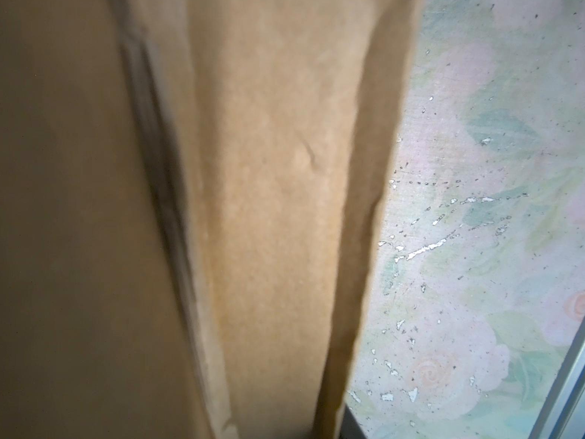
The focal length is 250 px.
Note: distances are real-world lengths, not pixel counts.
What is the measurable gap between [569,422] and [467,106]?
0.988 ft

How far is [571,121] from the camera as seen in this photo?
20.1cm

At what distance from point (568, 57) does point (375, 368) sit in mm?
262

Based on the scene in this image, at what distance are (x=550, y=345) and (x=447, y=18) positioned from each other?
0.268 metres

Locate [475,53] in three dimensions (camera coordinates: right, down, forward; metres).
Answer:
(0.124, -0.105, 0.192)

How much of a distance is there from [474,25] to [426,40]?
0.099 feet

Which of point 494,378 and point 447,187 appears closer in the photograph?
point 447,187

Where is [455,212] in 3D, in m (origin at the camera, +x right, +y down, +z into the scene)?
(0.129, -0.003, 0.213)

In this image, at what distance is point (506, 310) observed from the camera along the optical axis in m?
0.230

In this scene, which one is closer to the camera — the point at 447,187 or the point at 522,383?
the point at 447,187

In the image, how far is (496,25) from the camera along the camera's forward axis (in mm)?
189

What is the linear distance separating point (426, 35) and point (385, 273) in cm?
16.5

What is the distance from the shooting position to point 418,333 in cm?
23.4

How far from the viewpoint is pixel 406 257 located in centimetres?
22.0

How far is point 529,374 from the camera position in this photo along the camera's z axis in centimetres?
24.3

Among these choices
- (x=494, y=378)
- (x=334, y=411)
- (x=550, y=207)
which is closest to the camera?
(x=334, y=411)

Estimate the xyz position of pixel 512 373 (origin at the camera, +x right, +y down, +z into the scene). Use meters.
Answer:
(0.206, 0.136, 0.242)

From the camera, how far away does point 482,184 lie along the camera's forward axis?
20.9 centimetres

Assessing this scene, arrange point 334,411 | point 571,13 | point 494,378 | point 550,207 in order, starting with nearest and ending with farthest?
point 334,411 < point 571,13 < point 550,207 < point 494,378

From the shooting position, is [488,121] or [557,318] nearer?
[488,121]

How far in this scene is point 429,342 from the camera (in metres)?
0.236

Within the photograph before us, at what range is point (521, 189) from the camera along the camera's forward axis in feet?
0.687

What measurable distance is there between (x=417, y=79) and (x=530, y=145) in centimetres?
9.6
